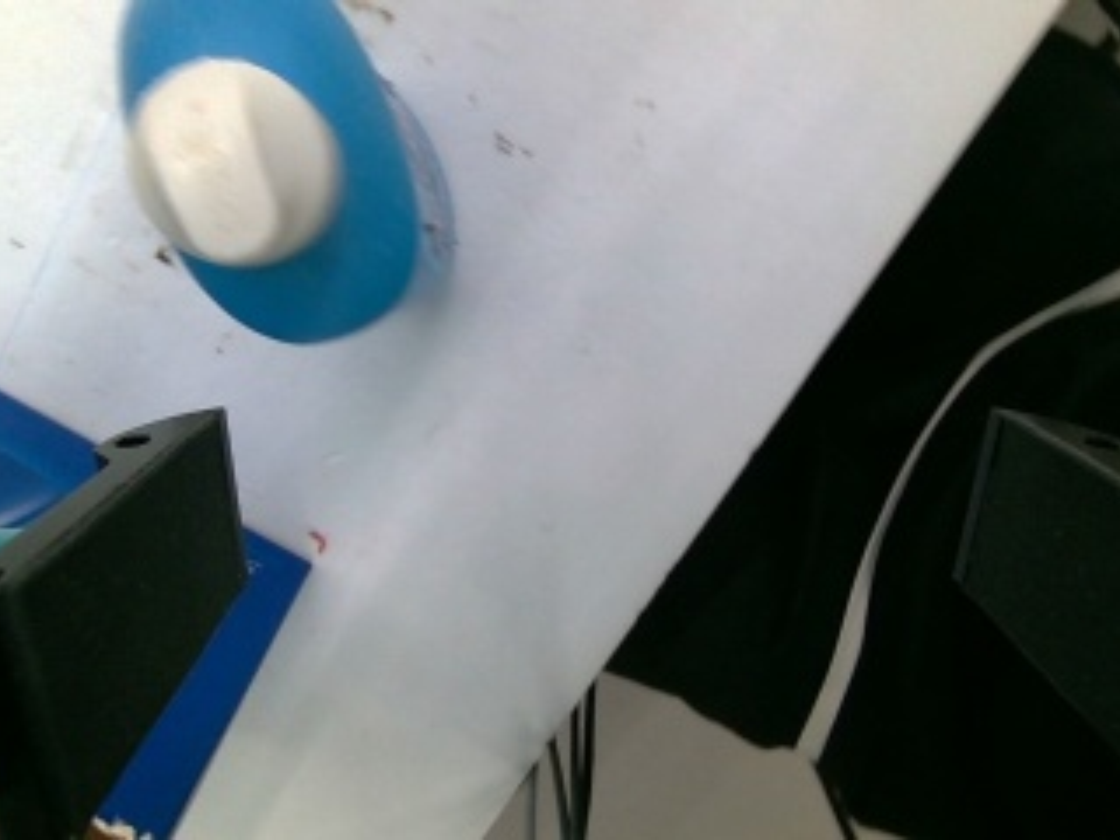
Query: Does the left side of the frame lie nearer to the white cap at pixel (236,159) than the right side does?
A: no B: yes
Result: B
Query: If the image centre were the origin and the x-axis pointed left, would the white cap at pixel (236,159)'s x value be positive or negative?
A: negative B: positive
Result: B
